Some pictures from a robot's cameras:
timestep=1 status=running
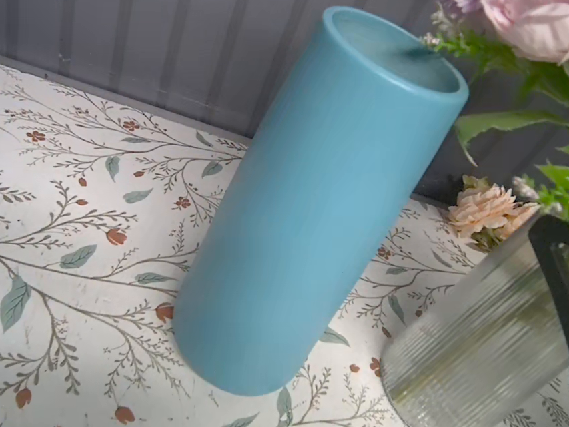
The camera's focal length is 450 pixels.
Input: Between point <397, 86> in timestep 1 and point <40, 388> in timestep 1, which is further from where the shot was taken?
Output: Point <40, 388> in timestep 1.
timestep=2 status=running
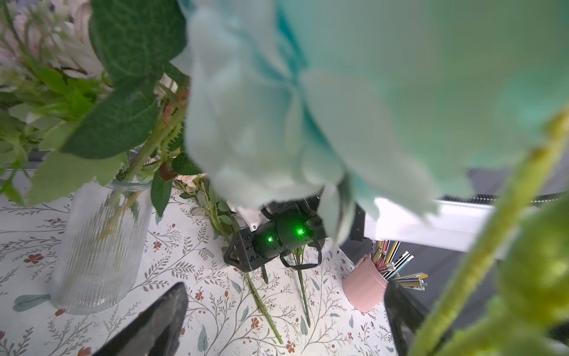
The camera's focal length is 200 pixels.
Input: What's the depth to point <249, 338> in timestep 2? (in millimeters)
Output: 330 mm.
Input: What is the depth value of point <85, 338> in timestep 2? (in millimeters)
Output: 233 mm.
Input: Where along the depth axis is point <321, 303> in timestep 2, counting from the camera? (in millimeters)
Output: 463 mm.
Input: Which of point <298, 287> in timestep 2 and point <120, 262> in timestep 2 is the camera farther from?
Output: Point <298, 287> in timestep 2.
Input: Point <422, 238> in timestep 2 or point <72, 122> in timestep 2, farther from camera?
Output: Point <422, 238> in timestep 2.
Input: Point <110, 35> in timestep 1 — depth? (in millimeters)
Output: 471 mm.
